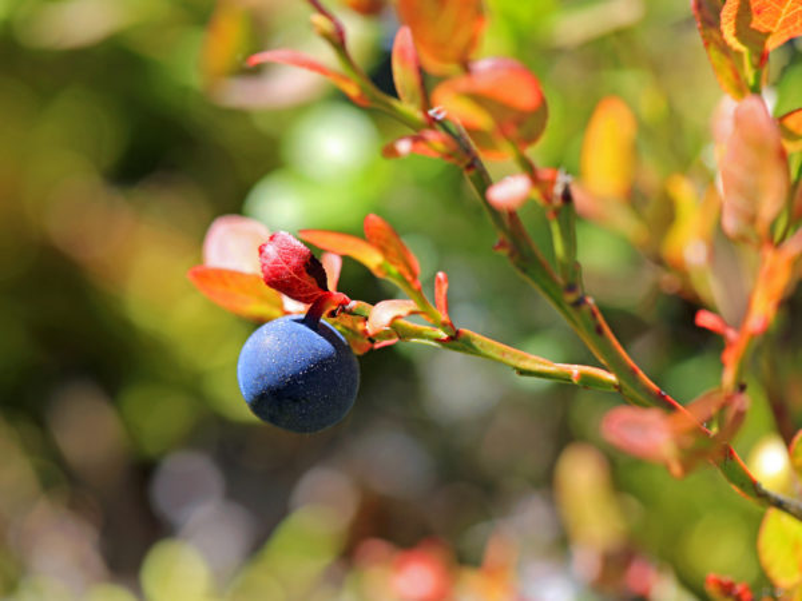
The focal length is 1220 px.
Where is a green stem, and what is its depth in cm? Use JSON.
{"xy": [496, 353], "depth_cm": 8.0}
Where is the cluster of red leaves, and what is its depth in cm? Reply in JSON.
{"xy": [309, 279], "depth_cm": 8.0}
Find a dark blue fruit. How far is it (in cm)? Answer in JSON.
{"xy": [298, 374], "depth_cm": 8.4}
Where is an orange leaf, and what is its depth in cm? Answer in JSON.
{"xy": [753, 172], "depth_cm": 7.9}
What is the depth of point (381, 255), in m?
0.084
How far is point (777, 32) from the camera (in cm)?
8.0
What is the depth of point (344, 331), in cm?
8.5
